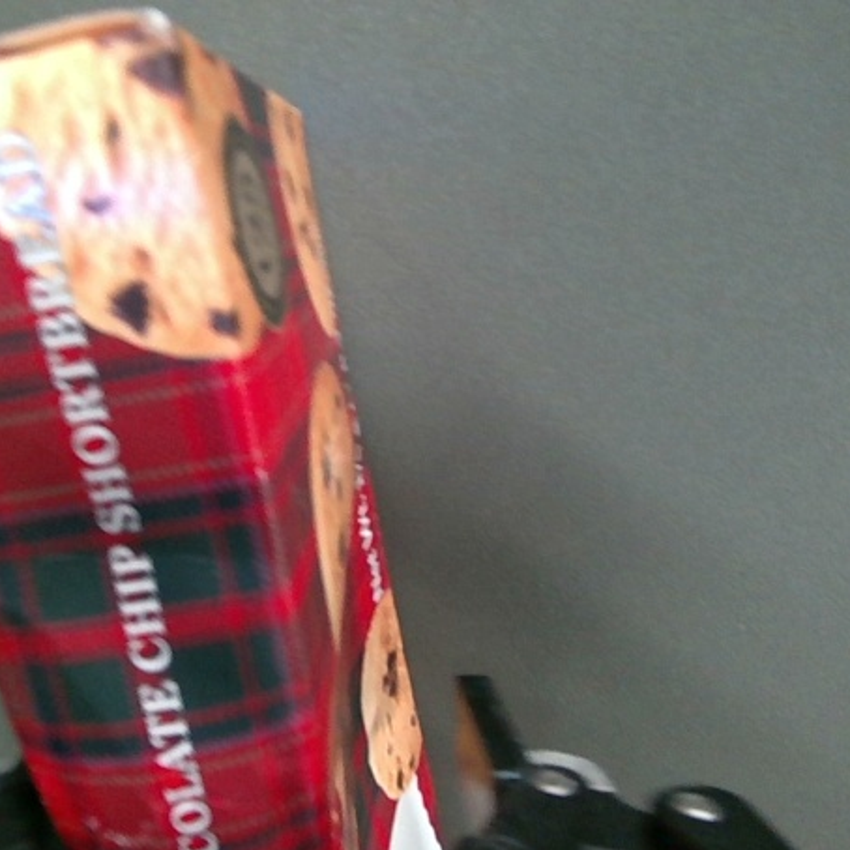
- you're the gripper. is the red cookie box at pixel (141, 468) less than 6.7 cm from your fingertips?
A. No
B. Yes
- A.
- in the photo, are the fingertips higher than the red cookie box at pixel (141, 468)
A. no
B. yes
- A.
